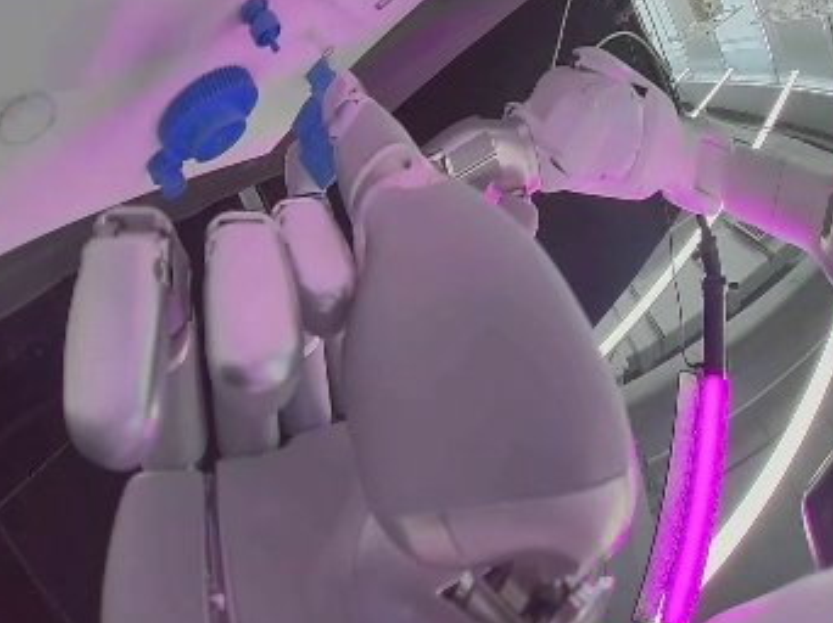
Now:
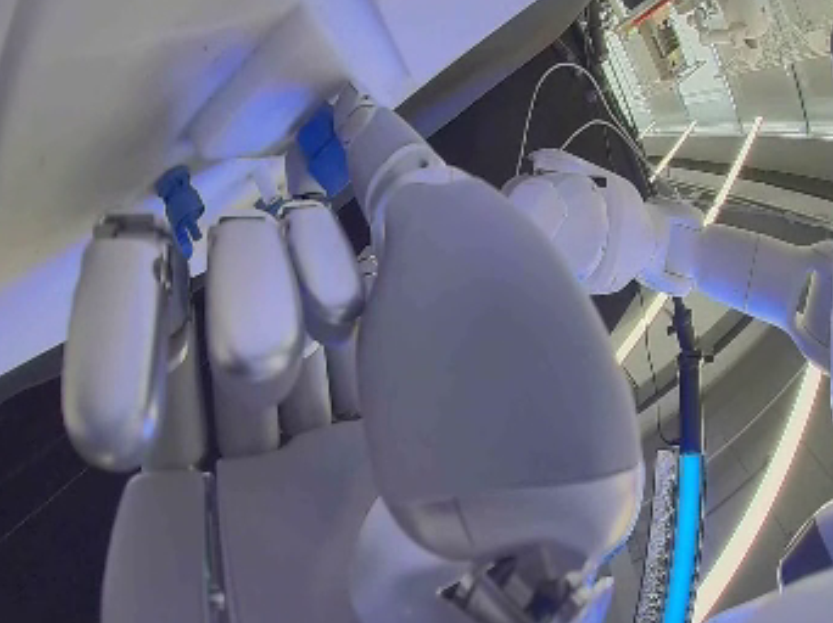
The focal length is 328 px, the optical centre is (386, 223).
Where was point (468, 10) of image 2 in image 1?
out of view
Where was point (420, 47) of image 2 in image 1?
out of view
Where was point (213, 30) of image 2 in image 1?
out of view
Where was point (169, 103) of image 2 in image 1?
out of view
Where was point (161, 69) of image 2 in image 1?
out of view
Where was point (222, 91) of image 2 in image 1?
out of view
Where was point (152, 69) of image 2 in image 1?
out of view
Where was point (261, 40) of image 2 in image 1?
out of view
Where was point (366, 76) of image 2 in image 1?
out of view
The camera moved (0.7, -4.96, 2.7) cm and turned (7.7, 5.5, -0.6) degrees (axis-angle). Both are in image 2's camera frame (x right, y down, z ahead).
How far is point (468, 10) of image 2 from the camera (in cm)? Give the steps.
Match in image 1: out of view, so can't triangulate
Estimated depth: about 13.7 cm
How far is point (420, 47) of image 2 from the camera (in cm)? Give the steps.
Match in image 1: out of view, so can't triangulate
Estimated depth: about 14.3 cm
